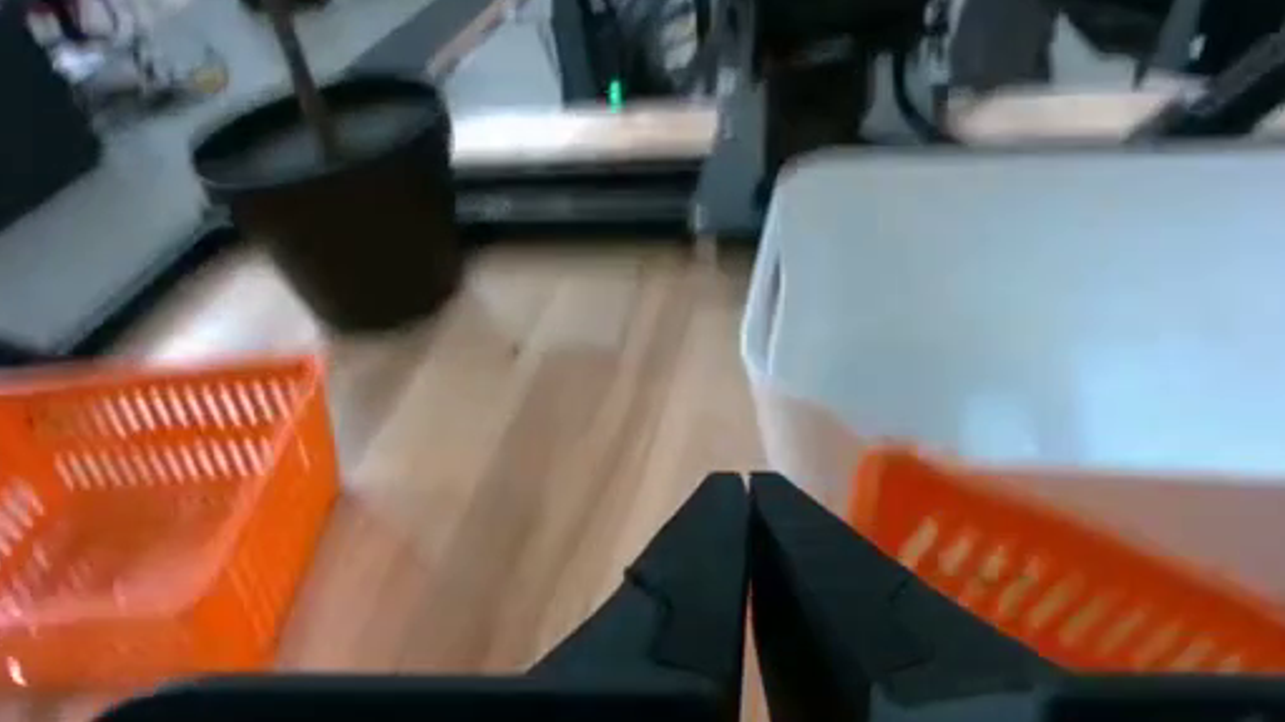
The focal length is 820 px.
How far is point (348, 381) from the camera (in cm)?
38.5
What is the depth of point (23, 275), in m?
2.346
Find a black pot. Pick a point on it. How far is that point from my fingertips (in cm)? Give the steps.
Where the fingertips would meet: pixel (757, 514), depth ≈ 11.0 cm
Black pot: pixel (338, 189), depth ≈ 35.1 cm
Ahead = object depth - fingertip depth = 35.1 - 11.0 = 24.1 cm
Right of the fingertips ≈ -15.9 cm
Down from the fingertips ≈ -9.8 cm
Distance = √(ahead² + right² + down²) = √(24.1² + (-15.9)² + (-9.8)²) = 30.5 cm
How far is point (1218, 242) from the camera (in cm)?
27.7
